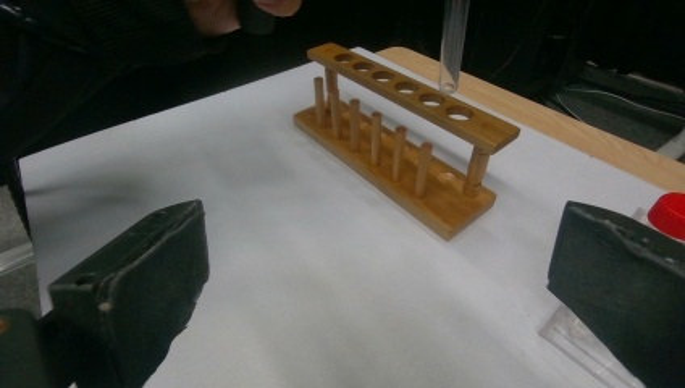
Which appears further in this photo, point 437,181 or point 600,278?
point 437,181

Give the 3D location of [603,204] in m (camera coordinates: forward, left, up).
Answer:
(0.328, -0.246, -0.010)

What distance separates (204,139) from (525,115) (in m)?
0.423

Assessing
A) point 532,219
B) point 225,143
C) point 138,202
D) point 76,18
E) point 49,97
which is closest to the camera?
point 76,18

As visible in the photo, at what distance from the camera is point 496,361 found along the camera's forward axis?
8.99 inches

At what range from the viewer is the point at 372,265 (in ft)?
0.938

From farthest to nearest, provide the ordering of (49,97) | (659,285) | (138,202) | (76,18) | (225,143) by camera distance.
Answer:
(225,143) → (138,202) → (49,97) → (76,18) → (659,285)

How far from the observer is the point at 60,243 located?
1.021ft

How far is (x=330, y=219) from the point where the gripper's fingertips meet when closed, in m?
0.214

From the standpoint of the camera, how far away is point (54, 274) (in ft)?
0.943

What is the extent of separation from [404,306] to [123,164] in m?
0.342

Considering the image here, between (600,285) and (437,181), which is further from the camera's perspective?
(437,181)

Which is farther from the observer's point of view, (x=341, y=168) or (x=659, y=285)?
(x=341, y=168)

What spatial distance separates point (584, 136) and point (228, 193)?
434 millimetres

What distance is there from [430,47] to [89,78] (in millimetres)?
1522

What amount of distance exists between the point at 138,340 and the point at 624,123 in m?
1.924

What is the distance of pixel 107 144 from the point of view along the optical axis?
1.387 feet

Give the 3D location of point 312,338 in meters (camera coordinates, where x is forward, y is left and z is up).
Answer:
(0.243, 0.020, -0.100)

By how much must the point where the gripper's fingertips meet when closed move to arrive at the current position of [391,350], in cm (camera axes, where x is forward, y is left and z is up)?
(12.3, -2.5, -9.9)

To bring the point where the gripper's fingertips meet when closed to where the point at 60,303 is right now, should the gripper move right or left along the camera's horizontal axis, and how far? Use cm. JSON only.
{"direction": "left", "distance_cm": 5.3}

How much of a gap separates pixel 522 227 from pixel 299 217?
20.0 centimetres

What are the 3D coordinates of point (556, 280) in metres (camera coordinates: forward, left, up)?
(0.085, -0.052, -0.021)

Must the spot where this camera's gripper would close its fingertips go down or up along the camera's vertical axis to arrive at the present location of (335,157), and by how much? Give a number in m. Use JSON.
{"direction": "up", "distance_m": 0.047}

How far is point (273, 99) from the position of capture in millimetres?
492

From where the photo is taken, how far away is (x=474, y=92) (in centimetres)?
52.8

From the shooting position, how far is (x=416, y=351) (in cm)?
23.5

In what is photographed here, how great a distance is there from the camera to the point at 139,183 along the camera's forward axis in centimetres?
36.8
